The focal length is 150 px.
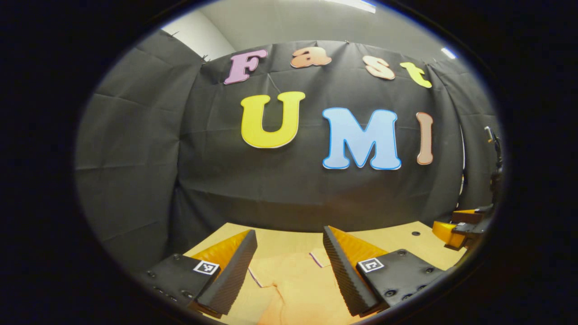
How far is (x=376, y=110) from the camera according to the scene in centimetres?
63.7

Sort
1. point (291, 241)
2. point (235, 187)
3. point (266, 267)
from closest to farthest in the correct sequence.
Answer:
point (266, 267)
point (291, 241)
point (235, 187)

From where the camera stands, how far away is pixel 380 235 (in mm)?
567

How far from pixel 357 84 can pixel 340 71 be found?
0.133m

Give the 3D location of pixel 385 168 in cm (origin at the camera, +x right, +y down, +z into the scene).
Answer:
(49.4, 1.5, 62.7)

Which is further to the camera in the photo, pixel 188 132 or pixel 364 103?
pixel 188 132

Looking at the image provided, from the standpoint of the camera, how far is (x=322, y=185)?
67.7 cm

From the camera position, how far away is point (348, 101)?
0.656m

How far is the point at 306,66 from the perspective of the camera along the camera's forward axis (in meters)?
0.737

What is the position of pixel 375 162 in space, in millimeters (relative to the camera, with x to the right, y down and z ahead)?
(431, -18, 633)

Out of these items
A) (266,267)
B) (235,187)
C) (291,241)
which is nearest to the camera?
(266,267)

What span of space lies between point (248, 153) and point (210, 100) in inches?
22.53

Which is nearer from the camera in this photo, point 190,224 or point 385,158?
point 385,158

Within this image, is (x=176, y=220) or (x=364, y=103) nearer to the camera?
(x=364, y=103)

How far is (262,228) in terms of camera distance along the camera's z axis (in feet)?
2.373

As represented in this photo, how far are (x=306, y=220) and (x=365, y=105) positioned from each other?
758 mm

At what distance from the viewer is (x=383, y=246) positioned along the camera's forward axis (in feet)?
1.504

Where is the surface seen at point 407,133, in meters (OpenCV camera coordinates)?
(0.682, -0.212, 0.612)

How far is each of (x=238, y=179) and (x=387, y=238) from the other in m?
0.876

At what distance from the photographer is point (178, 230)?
75.3 centimetres

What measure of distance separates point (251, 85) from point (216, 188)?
76.7cm

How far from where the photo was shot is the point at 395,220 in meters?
0.628

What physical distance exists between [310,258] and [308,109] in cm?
80.1
